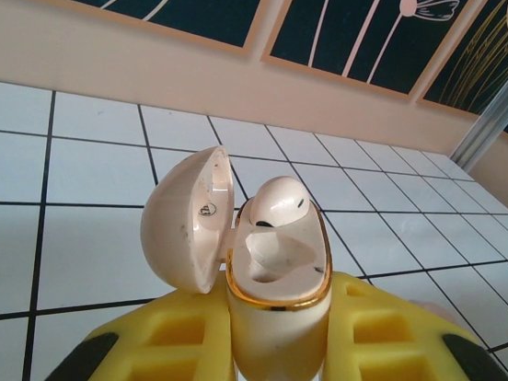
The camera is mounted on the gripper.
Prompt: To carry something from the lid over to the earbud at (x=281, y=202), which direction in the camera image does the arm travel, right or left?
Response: right

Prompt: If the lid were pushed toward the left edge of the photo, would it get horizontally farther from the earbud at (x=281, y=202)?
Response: yes

